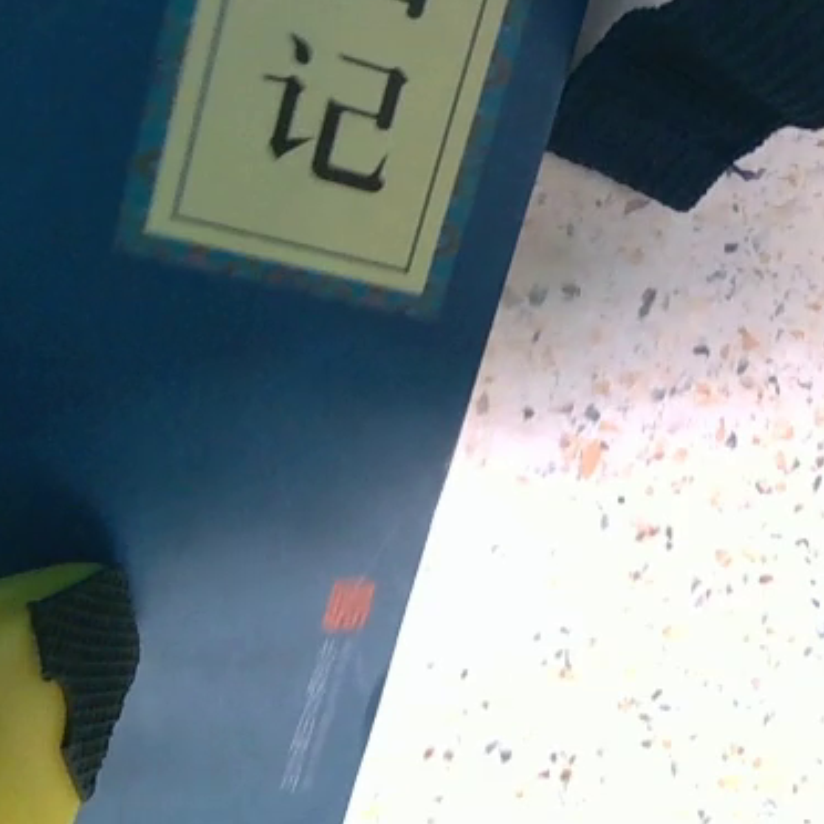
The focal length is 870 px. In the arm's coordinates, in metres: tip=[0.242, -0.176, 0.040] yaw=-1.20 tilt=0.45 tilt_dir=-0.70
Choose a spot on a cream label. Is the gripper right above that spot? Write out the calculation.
Cream label: at (359, 9)
Going straight down, the gripper lands at: (440, 492)
Offset right in the image ≈ -0.010 m
Offset up in the image ≈ 0.063 m
Image right, in the arm's axes = (cos(yaw), sin(yaw)) = (cos(-1.20), sin(-1.20)) = (0.362, -0.932)
Image up, in the arm's axes = (-sin(yaw), cos(yaw)) = (0.932, 0.362)
Move = offset right · image right + offset up · image up = -0.010 · (0.362, -0.932) + 0.063 · (0.932, 0.362) = (0.055, 0.032) m
New position = tip + move = (0.242, -0.176) + (0.055, 0.032) = (0.297, -0.144) m
Length of the move = √(0.055² + 0.032²) = 0.064 m
Lined up (within 0.02 m)? 0.064 ≥ 0.02, so no
